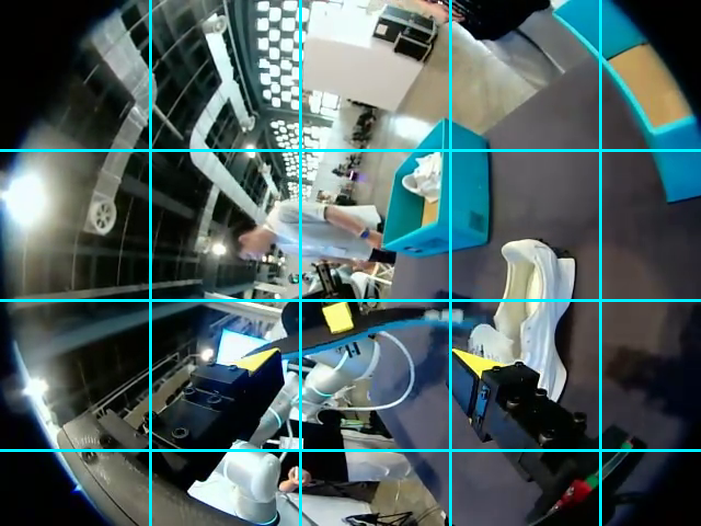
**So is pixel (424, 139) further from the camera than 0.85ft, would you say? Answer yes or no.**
Yes

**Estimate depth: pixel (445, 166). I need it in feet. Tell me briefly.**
From the lens, pixel (445, 166) is about 1.5ft away.

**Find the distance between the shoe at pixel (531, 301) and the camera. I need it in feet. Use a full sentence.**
The image puts the shoe at pixel (531, 301) at a depth of 0.9ft.

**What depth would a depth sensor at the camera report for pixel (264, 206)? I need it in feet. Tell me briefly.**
The distance between the lens and pixel (264, 206) is 24.2ft.

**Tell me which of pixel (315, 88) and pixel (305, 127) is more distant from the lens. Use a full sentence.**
Of pixel (315, 88) and pixel (305, 127), the more remote from the camera is pixel (305, 127).

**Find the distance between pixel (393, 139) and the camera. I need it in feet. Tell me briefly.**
The image puts pixel (393, 139) at a depth of 15.5ft.

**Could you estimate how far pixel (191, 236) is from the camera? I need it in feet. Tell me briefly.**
The estimated depth of pixel (191, 236) from the camera is 16.0ft.

